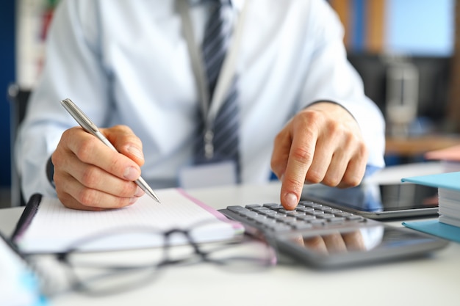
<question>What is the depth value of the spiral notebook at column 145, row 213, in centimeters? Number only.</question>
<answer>54.5</answer>
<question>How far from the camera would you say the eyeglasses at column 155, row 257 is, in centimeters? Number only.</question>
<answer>46.1</answer>
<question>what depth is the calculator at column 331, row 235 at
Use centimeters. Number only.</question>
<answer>47.6</answer>
